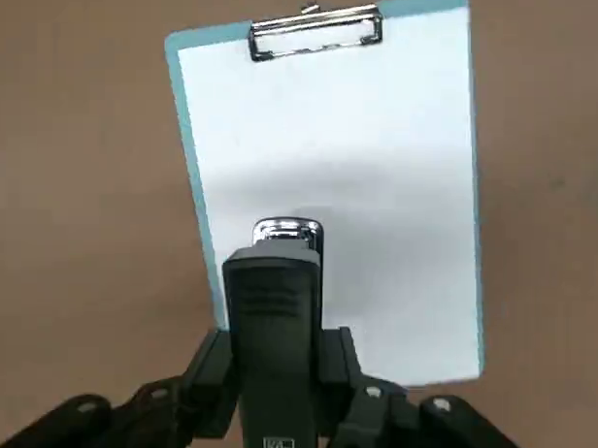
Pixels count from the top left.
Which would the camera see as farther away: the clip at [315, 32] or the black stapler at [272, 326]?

the clip

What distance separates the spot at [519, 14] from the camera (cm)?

26.9 cm

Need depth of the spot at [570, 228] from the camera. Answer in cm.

29.9 cm

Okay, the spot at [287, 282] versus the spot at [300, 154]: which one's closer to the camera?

the spot at [287, 282]

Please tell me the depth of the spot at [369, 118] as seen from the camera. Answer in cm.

28.3 cm

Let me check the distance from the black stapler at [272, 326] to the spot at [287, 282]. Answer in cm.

1.6 cm

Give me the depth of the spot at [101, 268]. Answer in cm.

31.4 cm

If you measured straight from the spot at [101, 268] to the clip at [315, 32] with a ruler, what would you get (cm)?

25.3 cm

